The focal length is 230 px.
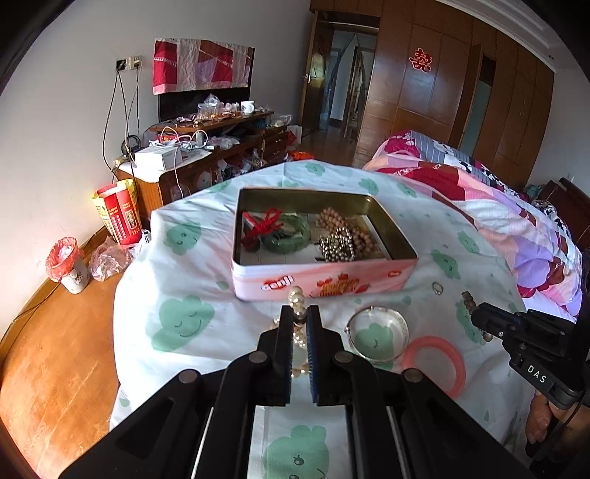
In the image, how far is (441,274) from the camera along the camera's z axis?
27.6 centimetres

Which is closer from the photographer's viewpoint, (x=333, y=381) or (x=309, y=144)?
(x=333, y=381)

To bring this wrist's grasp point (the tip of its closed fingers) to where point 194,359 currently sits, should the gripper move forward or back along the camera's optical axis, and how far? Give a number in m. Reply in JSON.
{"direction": "forward", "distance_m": 0.021}

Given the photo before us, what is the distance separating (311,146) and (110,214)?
2558 millimetres

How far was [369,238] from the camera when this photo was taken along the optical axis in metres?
0.281

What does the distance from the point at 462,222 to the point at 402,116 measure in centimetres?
273.0

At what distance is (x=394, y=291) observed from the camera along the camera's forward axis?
0.815 feet

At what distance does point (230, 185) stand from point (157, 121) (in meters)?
1.238

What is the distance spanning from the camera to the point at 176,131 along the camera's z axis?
1.025 metres

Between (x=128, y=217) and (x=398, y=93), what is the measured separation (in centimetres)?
307.4

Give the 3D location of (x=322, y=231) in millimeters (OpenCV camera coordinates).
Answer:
(35, -31, 315)

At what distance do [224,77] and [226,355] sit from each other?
1.751m

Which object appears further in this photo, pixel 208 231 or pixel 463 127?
pixel 463 127

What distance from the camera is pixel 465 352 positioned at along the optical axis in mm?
185

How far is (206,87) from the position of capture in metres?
1.104

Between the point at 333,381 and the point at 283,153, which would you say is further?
the point at 283,153

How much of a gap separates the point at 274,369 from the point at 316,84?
146.17 inches

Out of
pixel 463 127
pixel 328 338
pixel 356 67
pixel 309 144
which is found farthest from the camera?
pixel 356 67

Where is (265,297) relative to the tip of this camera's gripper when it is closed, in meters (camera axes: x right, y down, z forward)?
(-0.031, 0.007, 0.085)

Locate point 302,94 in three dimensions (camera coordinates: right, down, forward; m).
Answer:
(0.072, -2.191, 2.548)

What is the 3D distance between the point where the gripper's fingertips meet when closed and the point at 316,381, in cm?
6.6

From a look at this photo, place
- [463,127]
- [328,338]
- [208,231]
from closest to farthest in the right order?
[328,338]
[208,231]
[463,127]

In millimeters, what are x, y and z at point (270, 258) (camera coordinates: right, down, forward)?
(-31, 6, 261)

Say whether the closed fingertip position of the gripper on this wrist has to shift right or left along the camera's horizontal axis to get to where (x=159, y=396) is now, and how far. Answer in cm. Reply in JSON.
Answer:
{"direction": "left", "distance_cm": 4.1}

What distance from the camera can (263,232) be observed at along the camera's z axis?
0.246 metres

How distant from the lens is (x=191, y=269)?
22.0cm

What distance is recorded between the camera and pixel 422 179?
29.46 inches
